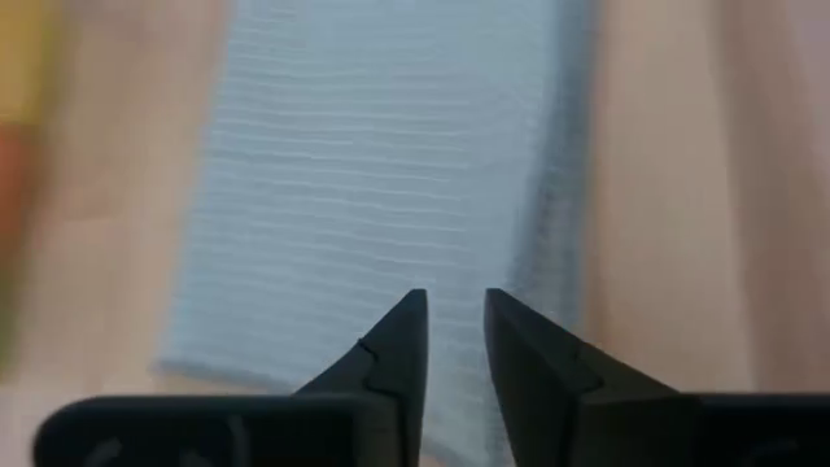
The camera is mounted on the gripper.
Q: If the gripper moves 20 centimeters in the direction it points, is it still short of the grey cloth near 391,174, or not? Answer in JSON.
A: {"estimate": false}
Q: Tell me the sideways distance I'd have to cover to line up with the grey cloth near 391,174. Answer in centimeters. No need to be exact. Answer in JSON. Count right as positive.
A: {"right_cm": -2}
